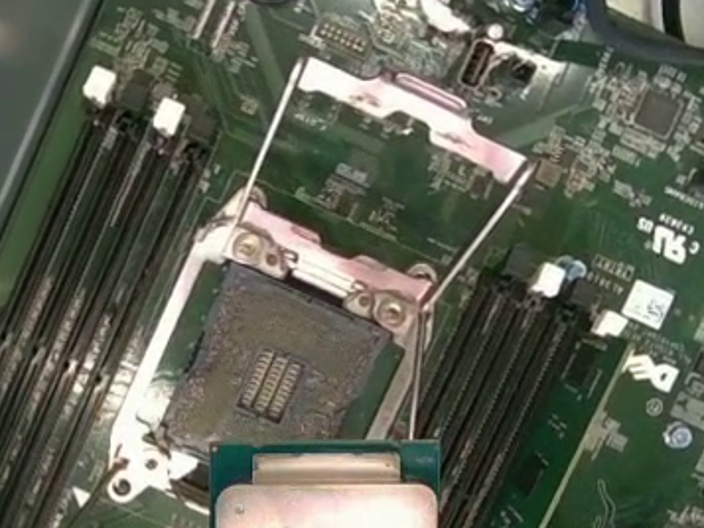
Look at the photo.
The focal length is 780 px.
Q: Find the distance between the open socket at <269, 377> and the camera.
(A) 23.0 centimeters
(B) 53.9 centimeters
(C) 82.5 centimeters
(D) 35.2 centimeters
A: (A)
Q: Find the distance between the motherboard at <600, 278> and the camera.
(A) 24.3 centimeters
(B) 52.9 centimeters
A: (A)
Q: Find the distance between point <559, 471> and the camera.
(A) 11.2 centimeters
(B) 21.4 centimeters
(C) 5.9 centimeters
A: (B)
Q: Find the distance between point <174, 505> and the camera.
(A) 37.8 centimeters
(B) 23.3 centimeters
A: (B)
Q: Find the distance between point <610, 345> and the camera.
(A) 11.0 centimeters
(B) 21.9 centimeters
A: (B)
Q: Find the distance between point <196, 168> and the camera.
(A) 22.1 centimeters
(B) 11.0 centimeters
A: (A)
